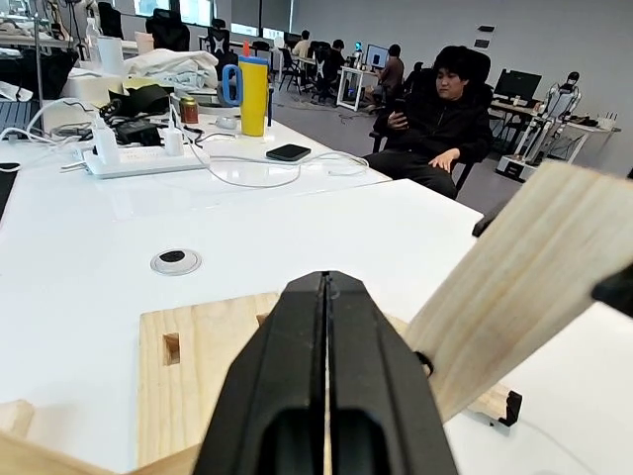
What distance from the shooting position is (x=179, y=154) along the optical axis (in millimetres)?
632

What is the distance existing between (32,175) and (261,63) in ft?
2.004

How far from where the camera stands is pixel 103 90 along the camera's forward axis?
3.326 feet

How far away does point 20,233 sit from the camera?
0.394 metres

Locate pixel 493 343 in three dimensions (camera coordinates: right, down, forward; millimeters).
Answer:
(66, 33, 116)

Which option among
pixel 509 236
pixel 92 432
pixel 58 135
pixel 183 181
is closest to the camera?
pixel 509 236

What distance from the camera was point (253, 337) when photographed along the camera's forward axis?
7.1 cm

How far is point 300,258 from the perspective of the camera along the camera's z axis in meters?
0.433

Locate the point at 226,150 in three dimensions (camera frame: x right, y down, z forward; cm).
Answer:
(-25.4, -28.4, 78.2)

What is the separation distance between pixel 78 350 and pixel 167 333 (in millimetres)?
81

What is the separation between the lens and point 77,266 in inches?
14.08

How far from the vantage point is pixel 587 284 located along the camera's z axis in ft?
0.288

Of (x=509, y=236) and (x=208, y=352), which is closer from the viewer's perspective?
(x=509, y=236)

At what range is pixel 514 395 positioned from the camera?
274 millimetres

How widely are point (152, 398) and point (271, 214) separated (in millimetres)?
365

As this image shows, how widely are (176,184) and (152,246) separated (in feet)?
0.731

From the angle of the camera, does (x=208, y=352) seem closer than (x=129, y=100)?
Yes

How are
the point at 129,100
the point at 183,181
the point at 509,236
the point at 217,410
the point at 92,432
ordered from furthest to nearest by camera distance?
the point at 129,100 > the point at 183,181 > the point at 92,432 > the point at 509,236 > the point at 217,410

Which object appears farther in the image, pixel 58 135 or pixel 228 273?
pixel 58 135

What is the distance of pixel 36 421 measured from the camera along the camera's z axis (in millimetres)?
215

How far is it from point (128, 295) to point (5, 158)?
51.6 centimetres

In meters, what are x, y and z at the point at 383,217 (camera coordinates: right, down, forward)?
(0.119, -0.084, 0.589)
